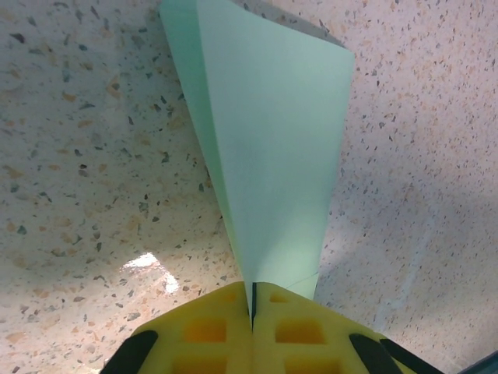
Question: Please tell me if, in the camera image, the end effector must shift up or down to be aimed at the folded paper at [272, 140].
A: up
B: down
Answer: A

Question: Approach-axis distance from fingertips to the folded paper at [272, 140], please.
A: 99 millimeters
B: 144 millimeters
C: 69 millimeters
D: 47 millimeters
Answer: D

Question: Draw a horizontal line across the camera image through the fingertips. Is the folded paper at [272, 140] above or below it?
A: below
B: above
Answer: B

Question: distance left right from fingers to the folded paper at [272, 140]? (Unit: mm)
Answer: 7 millimeters right

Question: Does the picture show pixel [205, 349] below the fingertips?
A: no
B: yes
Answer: B

